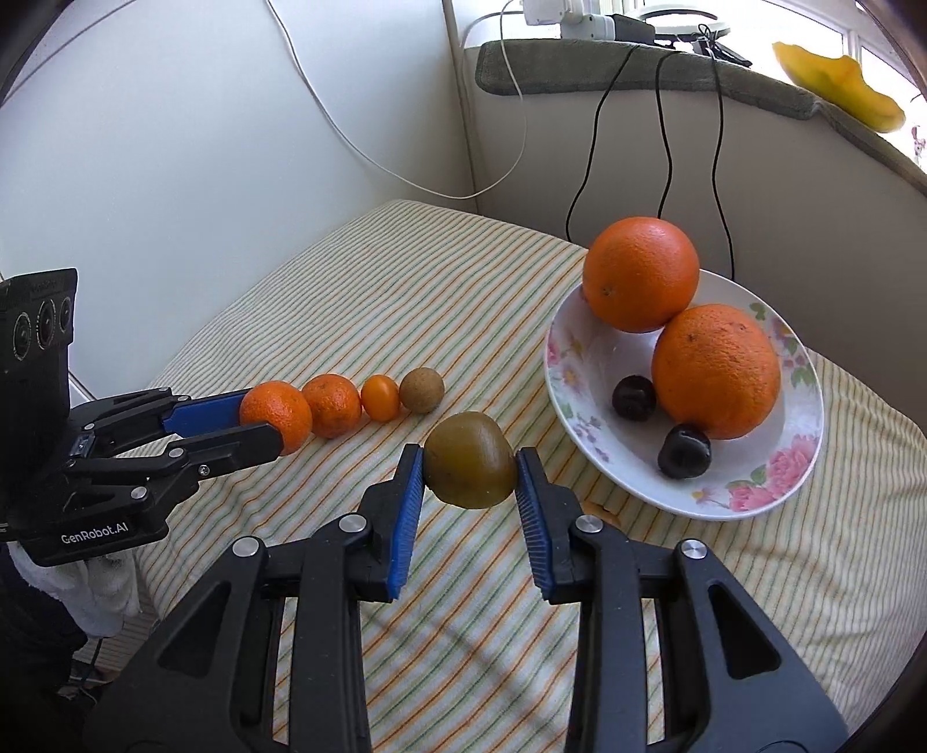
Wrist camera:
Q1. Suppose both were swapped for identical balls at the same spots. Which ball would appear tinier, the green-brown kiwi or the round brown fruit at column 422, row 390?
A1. The round brown fruit

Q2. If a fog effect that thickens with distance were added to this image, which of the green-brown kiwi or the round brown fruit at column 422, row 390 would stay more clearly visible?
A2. The green-brown kiwi

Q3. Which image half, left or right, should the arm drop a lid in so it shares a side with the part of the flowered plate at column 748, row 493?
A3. Right

